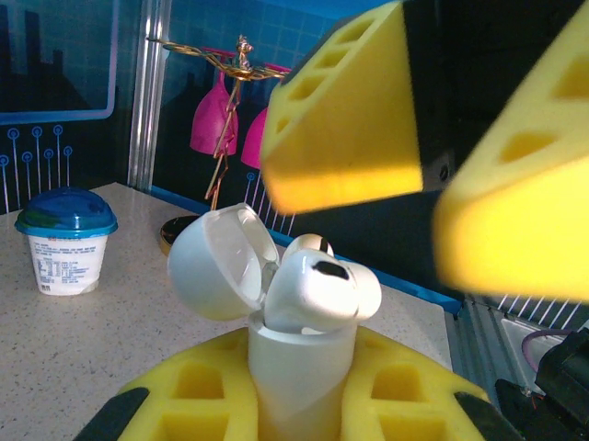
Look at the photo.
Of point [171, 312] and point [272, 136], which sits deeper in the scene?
Of the pair point [171, 312] and point [272, 136], the one farther out is point [171, 312].

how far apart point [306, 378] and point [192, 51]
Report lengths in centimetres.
As the crow flies, point [306, 378] to point [192, 51] is 46.0 cm.

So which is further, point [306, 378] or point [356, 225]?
For point [306, 378] versus point [356, 225], the deeper object is point [356, 225].

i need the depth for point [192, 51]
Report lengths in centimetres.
Point [192, 51] has a depth from the camera of 43.6 cm.

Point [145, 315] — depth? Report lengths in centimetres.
Seen from the camera, point [145, 315] lies at a depth of 43.5 cm.

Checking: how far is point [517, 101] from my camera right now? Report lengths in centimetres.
From the viewpoint of this photo, point [517, 101] is 5.1 cm away.

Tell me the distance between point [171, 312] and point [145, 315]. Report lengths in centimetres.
The 3D distance between point [171, 312] and point [145, 315] comes to 3.1 cm.

